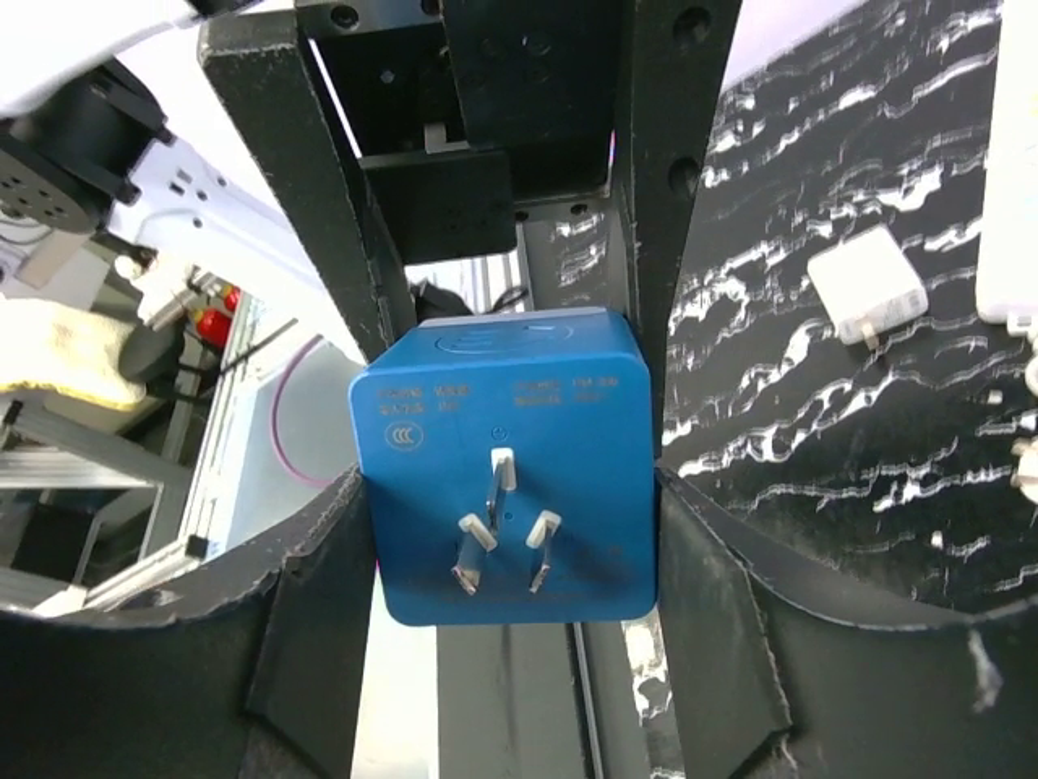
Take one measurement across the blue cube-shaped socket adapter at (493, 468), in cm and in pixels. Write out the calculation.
Real size ≈ 5.9 cm
Opposite edges: (363, 473), (653, 462)
Apparent size = √((653 - 363)² + (473 - 462)²) = 290 px
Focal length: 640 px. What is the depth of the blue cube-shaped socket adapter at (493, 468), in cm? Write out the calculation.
Distance = focal length × real size / apparent size = 640 × 5.9 / 290 = 13.0 cm
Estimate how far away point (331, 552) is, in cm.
10.3
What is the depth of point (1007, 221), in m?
0.372
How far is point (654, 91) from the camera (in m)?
0.136
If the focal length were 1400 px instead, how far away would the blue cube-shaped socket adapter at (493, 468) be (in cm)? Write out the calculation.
Distance = focal length × real size / apparent size = 1400 × 5.9 / 290 = 28.5 cm
